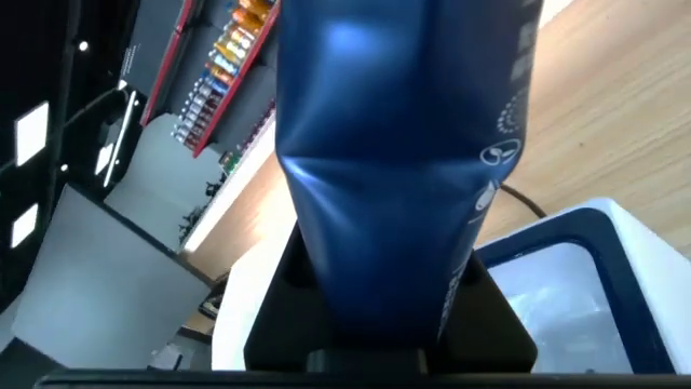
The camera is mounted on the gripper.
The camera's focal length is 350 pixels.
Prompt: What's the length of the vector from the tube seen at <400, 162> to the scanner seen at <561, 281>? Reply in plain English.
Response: The actual distance between the tube seen at <400, 162> and the scanner seen at <561, 281> is close to 13.4 centimetres.

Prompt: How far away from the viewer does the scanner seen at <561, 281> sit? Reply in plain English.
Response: The camera sees the scanner seen at <561, 281> at a depth of 14.7 centimetres.

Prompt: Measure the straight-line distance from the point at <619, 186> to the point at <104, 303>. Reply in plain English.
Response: The point at <619, 186> and the point at <104, 303> sit about 77.8 centimetres from each other.

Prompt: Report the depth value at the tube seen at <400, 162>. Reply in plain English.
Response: In camera coordinates, the tube seen at <400, 162> has a depth of 5.0 centimetres.

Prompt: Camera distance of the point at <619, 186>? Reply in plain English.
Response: The point at <619, 186> has a depth from the camera of 22.4 centimetres.

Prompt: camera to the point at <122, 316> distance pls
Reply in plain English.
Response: The distance from the camera to the point at <122, 316> comes out to 66.2 centimetres.

